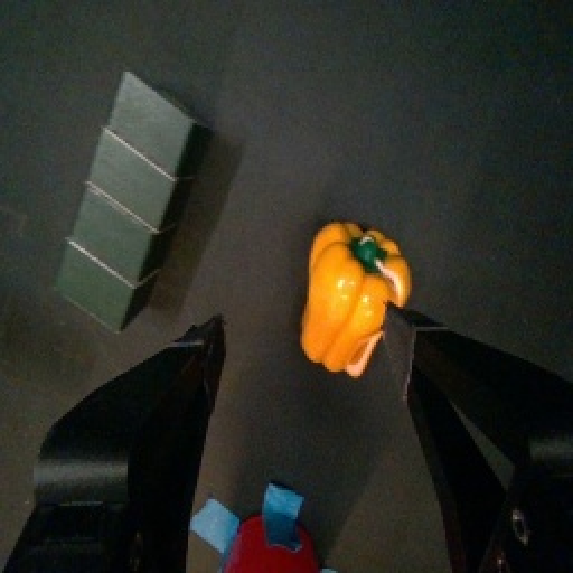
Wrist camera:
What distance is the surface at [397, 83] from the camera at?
18.2cm from the camera.
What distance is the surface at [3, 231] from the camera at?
19.9cm from the camera.
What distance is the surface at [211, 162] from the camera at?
19.0cm from the camera.
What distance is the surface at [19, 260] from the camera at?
20.1cm from the camera.
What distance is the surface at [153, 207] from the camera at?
15.9cm from the camera.
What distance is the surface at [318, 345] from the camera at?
17.7cm from the camera.
